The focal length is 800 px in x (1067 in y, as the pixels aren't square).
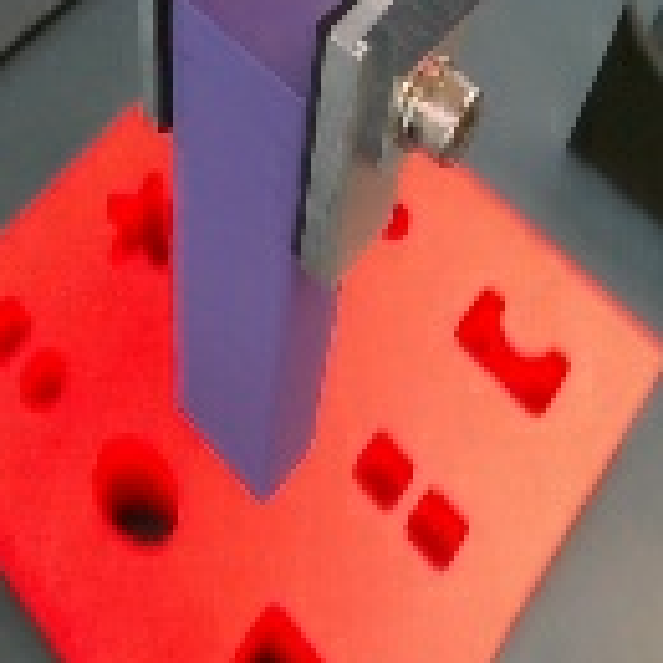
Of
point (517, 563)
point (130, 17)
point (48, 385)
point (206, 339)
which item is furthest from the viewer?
point (130, 17)

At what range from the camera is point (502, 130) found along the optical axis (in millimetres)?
453

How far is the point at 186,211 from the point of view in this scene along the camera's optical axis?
16.7 centimetres

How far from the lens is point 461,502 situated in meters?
0.31

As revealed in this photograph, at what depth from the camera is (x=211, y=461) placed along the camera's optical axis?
302mm

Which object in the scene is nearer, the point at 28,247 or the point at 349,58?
the point at 349,58

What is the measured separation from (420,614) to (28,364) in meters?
0.17

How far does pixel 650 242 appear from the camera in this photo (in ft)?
1.42

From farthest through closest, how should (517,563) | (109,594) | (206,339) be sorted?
(517,563)
(109,594)
(206,339)

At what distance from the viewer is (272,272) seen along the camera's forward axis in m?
0.16

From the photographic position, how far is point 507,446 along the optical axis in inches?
12.63

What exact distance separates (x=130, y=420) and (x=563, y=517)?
0.17 metres

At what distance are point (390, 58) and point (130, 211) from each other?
0.26 metres

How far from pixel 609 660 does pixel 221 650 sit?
0.543 feet

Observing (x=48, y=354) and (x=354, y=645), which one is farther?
(x=48, y=354)

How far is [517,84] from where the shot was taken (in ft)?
1.54

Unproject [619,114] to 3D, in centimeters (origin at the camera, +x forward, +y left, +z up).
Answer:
(42.2, -14.2, 8.1)

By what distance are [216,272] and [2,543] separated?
16.0 centimetres

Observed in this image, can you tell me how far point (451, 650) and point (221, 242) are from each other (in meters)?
0.17

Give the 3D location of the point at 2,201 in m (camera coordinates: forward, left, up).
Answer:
(0.397, 0.171, 0.051)

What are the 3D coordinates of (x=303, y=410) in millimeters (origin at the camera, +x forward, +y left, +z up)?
(200, 7, -15)

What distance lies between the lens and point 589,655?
0.34 meters

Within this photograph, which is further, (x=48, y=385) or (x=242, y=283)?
(x=48, y=385)
